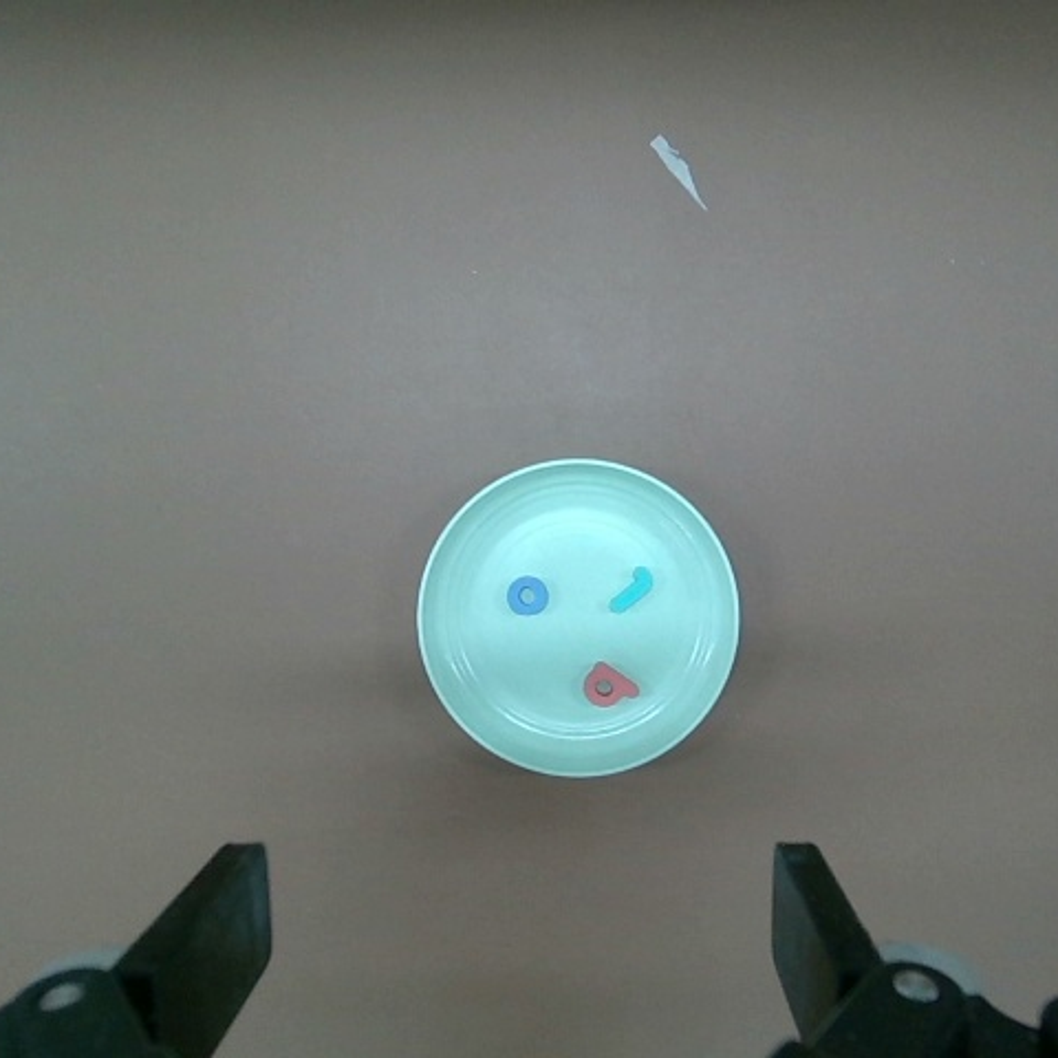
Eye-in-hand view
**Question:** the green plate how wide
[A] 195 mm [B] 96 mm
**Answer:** A

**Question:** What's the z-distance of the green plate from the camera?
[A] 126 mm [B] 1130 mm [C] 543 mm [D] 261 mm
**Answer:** C

